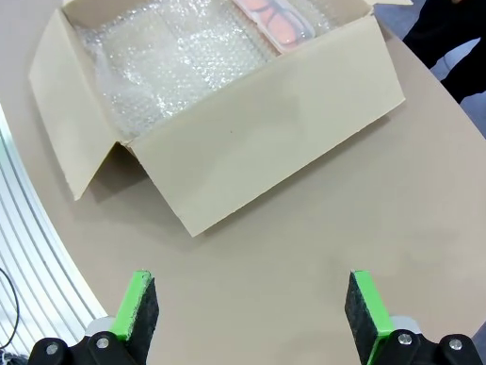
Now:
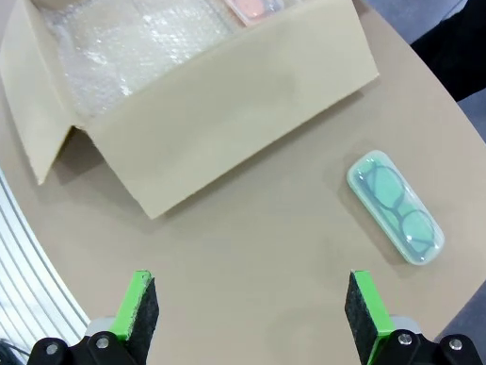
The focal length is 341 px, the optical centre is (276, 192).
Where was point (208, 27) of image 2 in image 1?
[242, 52]
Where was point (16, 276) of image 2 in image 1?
[39, 292]
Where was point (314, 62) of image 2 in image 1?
[346, 88]
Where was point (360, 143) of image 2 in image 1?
[388, 165]
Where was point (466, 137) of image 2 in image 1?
[485, 158]
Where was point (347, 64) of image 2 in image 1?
[376, 90]
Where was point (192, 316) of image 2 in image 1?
[227, 332]
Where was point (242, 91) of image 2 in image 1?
[281, 114]
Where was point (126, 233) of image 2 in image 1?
[162, 250]
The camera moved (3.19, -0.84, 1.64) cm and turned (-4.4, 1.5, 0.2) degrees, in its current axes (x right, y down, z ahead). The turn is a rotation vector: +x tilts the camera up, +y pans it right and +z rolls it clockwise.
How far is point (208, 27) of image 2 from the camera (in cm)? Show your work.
In image 1: (242, 52)
Lens distortion: too large to triangulate
Depth by eye ~ 42.6 cm
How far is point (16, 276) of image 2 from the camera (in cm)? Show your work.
In image 1: (39, 292)
Lens distortion: too large to triangulate
Depth by eye ~ 49.9 cm
